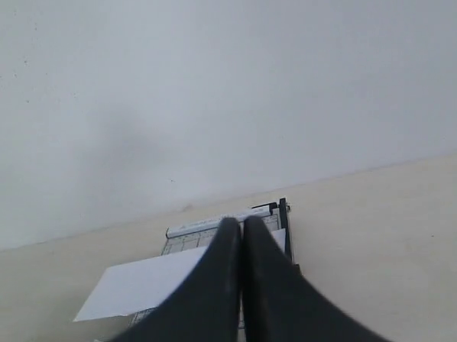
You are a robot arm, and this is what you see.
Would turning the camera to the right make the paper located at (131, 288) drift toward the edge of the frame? Yes.
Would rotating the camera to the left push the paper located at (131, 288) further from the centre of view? No.
